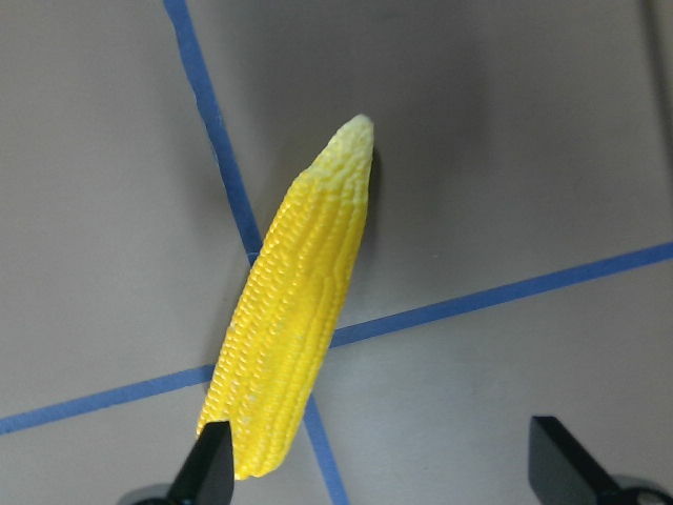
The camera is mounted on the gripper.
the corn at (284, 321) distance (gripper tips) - 8 cm.
